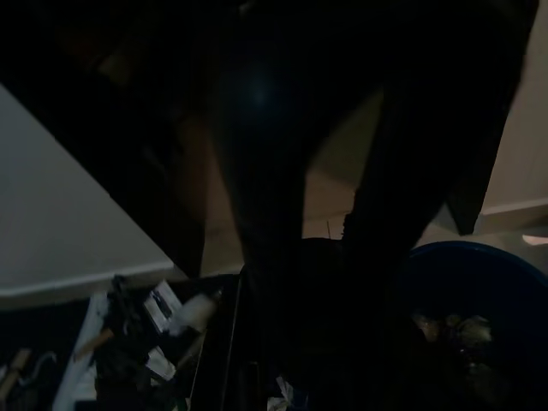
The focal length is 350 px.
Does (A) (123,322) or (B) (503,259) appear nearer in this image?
(B) (503,259)

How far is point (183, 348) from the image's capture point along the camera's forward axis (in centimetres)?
90.0

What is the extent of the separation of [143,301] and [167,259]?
0.540ft

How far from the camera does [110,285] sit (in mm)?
1051

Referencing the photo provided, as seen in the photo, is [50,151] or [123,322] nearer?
[50,151]

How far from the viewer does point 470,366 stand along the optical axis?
680 mm

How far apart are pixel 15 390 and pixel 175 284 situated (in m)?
0.507

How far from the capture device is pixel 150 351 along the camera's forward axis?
36.15 inches

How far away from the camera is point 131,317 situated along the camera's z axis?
0.973 metres

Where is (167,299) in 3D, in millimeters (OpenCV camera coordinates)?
(-300, 274, 989)

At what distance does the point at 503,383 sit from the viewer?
2.172 feet

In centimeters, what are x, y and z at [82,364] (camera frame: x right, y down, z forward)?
(-52.4, 44.4, 95.5)

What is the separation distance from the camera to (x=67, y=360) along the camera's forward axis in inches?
38.47

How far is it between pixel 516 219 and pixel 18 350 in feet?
4.724

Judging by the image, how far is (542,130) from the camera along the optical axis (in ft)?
2.126

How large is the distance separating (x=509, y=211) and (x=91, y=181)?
0.960 m

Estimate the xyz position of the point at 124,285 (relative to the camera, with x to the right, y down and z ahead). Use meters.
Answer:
(-0.434, 0.241, 1.015)

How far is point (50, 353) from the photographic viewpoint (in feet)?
3.318

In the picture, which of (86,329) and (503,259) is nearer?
(503,259)

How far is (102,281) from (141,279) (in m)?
0.122

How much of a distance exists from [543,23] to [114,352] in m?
1.159
